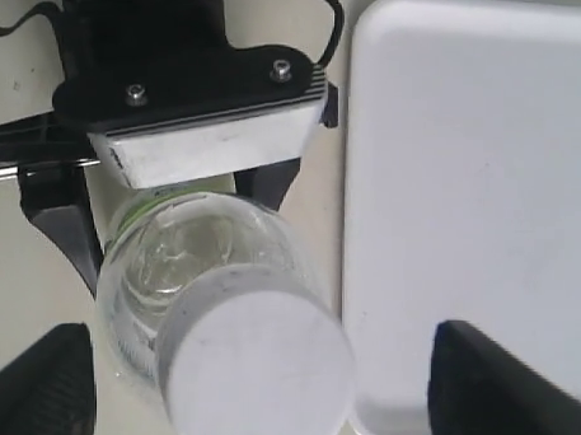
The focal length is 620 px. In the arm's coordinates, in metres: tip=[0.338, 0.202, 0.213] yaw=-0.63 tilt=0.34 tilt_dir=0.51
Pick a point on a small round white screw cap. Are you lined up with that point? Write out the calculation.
Small round white screw cap: at (257, 388)
Going straight down, the gripper lands at: (265, 369)
Error right in the picture ≈ -0.002 m
Error up in the picture ≈ -0.004 m
Picture right, in the arm's axes = (cos(yaw), sin(yaw)) = (cos(-0.63), sin(-0.63)) = (0.808, -0.589)
Picture up, in the arm's axes = (-sin(yaw), cos(yaw)) = (0.589, 0.808)
Move = error right * picture right + error up * picture up = -0.002 * (0.808, -0.589) + (-0.004) * (0.589, 0.808) = (-0.004, -0.002) m
Target = tip + move = (0.338, 0.202) + (-0.004, -0.002) = (0.334, 0.200) m
Distance to move = sqrt((-0.004)^2 + (-0.002)^2) = 0.004 m
Lined up (within 0.02 m)? 0.004 < 0.02, so yes
